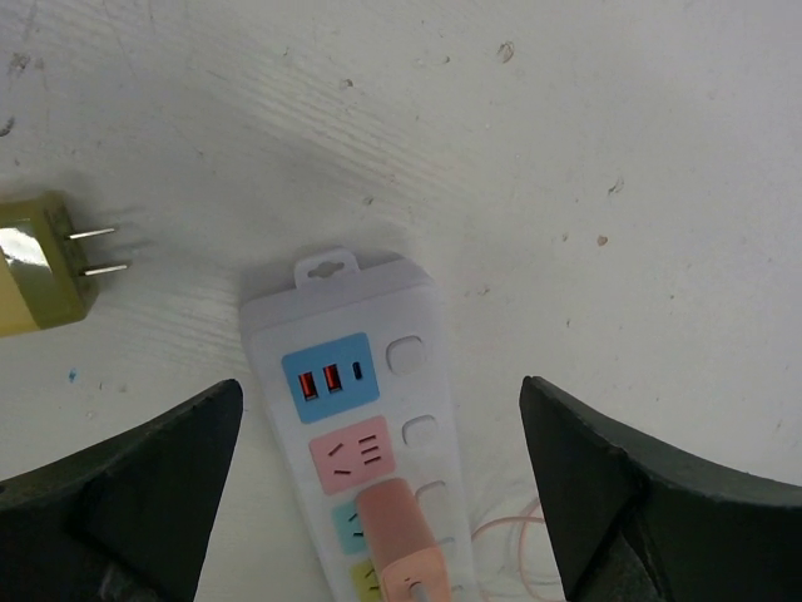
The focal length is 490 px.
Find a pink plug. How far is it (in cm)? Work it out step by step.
Pixel: (407, 558)
Opposite edges: (371, 555), (432, 536)
Size in pixels = sqrt((432 - 371)^2 + (555 - 536)^2) = 64 px
Real size ≈ 2.6 cm
Distance from the camera = focal length * real size / size in pixels = 490 * 2.6 / 64 = 19.9 cm
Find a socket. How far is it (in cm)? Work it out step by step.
Pixel: (352, 457)
Opposite edges: (316, 468), (390, 443)
Size in pixels = sqrt((390 - 316)^2 + (468 - 443)^2) = 78 px
Real size ≈ 3.3 cm
Distance from the camera = focal length * real size / size in pixels = 490 * 3.3 / 78 = 20.7 cm
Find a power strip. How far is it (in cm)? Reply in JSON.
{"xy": [346, 348], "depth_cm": 18.9}
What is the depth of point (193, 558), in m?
0.113
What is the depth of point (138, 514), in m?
0.089
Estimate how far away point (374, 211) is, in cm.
20.7
